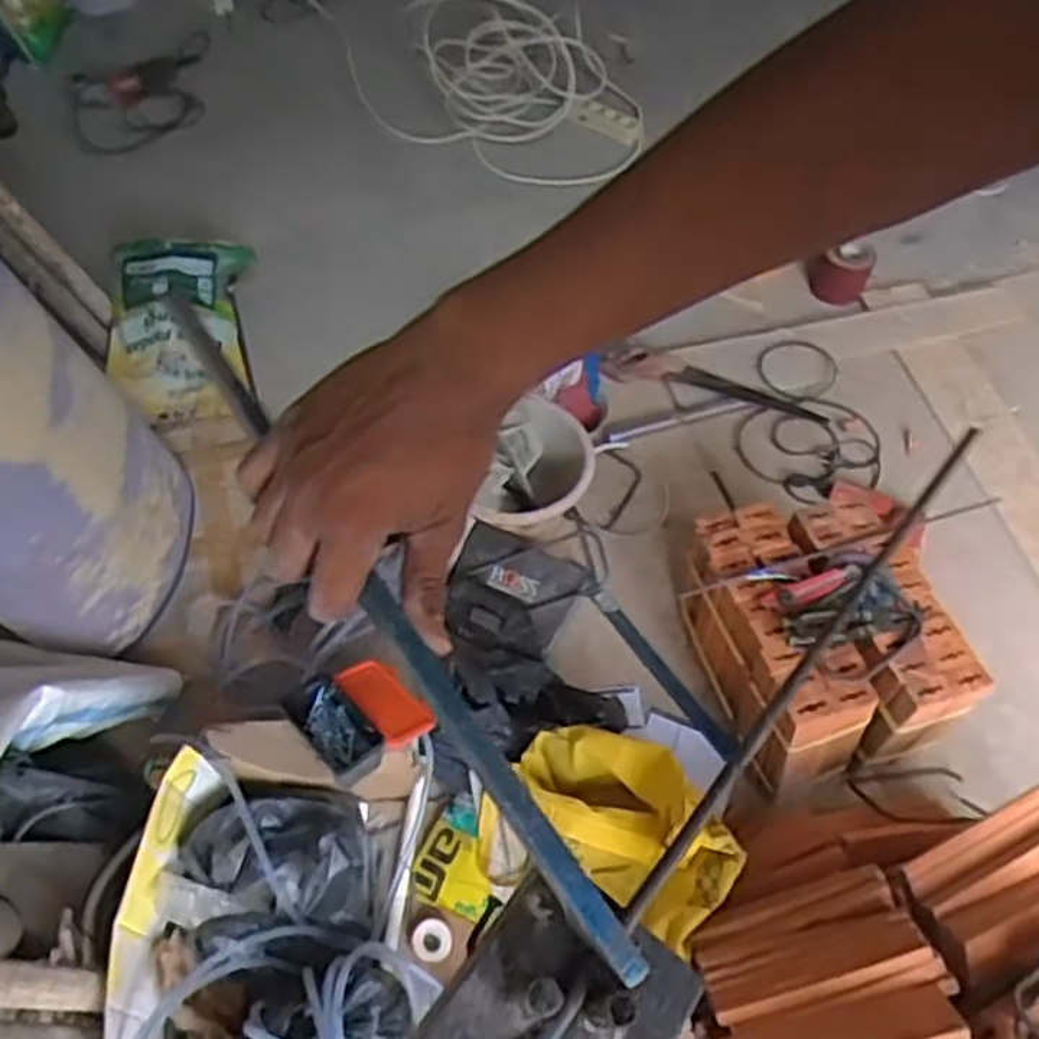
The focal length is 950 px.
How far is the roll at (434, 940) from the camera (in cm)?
126.5
